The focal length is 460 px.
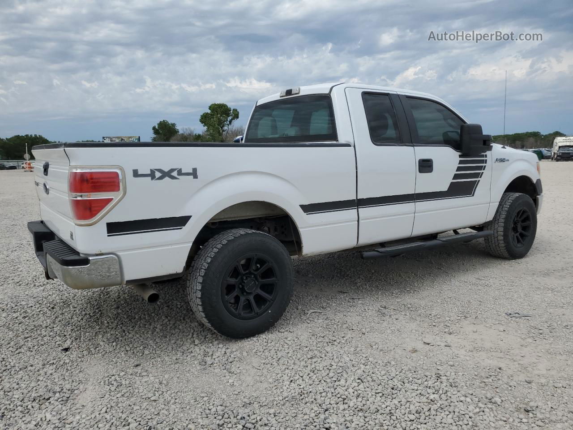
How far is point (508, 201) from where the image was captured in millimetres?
5383

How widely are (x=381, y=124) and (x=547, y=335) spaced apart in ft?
7.19

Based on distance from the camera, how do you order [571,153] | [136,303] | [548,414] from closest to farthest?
[548,414] → [136,303] → [571,153]

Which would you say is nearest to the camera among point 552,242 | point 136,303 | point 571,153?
point 136,303

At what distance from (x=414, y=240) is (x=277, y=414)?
2.77m

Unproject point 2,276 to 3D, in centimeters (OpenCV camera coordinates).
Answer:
(-321, 69, 514)

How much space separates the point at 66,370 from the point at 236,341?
3.78ft

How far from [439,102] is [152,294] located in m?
3.56

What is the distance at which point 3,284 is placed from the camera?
4.86 metres

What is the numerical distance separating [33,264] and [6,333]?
2328mm

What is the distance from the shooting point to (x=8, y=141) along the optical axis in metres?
66.3

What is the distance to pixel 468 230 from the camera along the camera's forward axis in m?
7.35

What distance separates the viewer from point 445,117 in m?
4.87

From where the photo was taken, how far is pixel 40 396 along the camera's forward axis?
2.74 m

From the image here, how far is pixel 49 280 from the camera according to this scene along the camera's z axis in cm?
495

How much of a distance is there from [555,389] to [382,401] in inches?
41.5

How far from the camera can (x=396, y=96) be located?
4453 millimetres

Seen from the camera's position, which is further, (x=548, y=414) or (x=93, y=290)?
(x=93, y=290)

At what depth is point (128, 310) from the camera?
159 inches

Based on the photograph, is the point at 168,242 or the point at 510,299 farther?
the point at 510,299

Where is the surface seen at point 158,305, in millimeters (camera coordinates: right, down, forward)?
(-1170, 827, 4164)

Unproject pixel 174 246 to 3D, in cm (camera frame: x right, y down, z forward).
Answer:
(-75, 21, 306)

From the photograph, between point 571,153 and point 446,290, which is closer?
point 446,290
